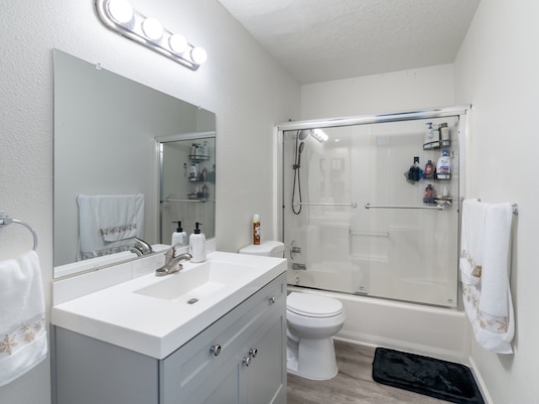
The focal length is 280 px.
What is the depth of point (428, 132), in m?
2.422
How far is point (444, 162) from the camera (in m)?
2.303
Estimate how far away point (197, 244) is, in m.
1.515
